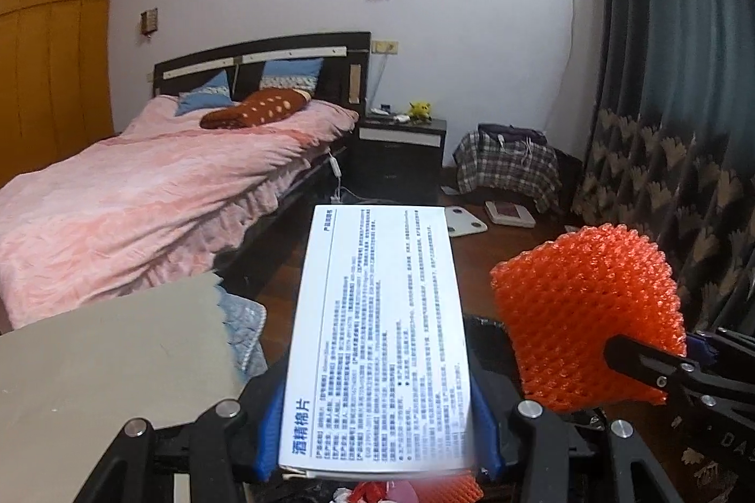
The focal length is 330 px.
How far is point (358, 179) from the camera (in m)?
1.898
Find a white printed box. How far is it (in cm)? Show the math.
Location: (378, 339)
Endpoints: (291, 342), (465, 342)
Size in pixels = 465 - 291 = 174 px
Real size: about 5.4 cm
Distance = focal length * real size / size in pixels = 330 * 5.4 / 174 = 10.2 cm
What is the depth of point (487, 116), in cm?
186.0
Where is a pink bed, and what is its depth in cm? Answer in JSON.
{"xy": [126, 216], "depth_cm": 61.2}
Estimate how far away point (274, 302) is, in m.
1.140
